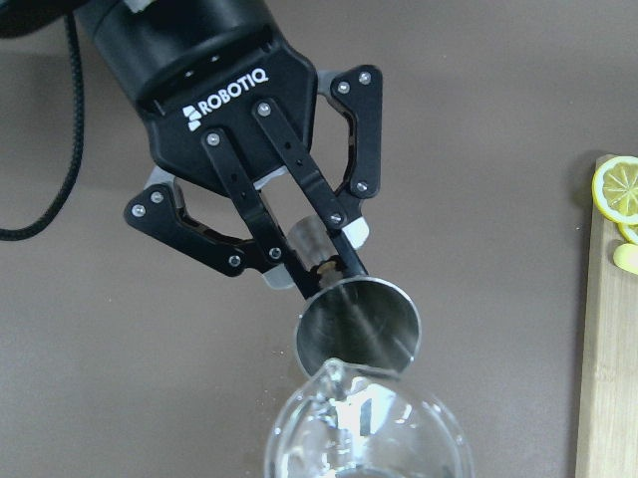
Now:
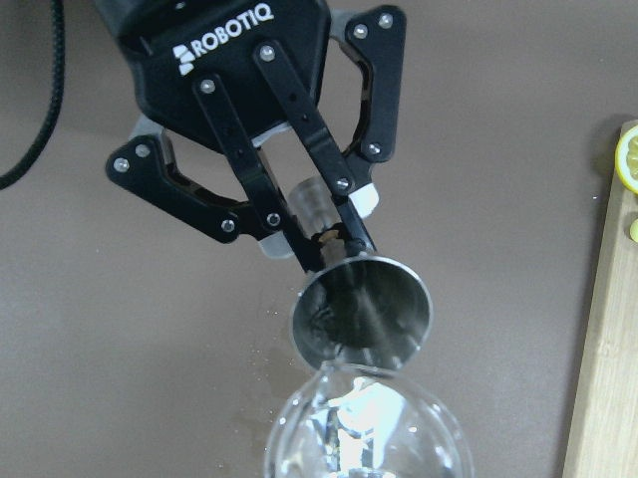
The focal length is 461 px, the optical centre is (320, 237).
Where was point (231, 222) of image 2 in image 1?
[237, 257]
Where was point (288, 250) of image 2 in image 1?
[290, 281]
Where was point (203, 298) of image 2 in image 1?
[212, 341]
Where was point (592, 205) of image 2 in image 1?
[576, 235]
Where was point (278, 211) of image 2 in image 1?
[279, 246]
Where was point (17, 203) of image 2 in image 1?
[35, 258]
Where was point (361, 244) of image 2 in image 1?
[355, 271]
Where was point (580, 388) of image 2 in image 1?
[582, 414]
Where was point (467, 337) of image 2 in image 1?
[467, 367]
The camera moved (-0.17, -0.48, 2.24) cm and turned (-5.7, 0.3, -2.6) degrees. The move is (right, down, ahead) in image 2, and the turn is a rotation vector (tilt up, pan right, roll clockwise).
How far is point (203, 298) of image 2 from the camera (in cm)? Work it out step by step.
Match in image 1: (212, 341)
Lens distortion: small
With the camera's turn undone = (212, 341) rotated by (5.7, -0.3, 2.6) degrees = (208, 289)
Shift in y = 289 - 298 = -9 px, too small to triangulate
Estimated depth ~ 37.6 cm
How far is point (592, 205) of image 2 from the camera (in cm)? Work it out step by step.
Match in image 1: (576, 235)
Lens distortion: small
With the camera's turn undone = (576, 235) rotated by (5.7, -0.3, 2.6) degrees = (575, 201)
Shift in x = 575 - 592 = -17 px
Pixels from centre = 575 - 320 = 255 px
Depth = (focal length * move right - pixels from centre * move ahead) / shift = (461 * (-0.17) - 255 * 2.24) / (-17) = (-78.37 - 571.2) / (-17) = -649.57 / (-17) = 38.2 cm
